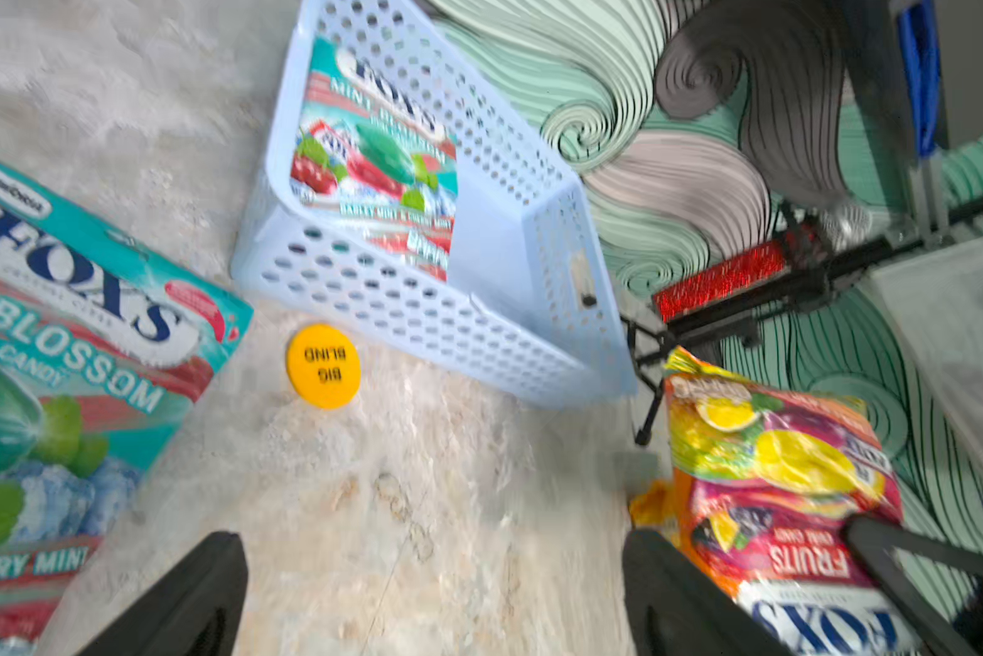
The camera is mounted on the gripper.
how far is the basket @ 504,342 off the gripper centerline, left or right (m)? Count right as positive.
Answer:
+0.050
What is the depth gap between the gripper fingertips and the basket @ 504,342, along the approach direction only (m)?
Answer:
0.190
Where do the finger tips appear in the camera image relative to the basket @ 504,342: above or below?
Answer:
below
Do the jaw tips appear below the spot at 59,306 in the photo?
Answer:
yes
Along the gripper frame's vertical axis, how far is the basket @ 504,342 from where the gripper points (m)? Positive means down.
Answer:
+0.063
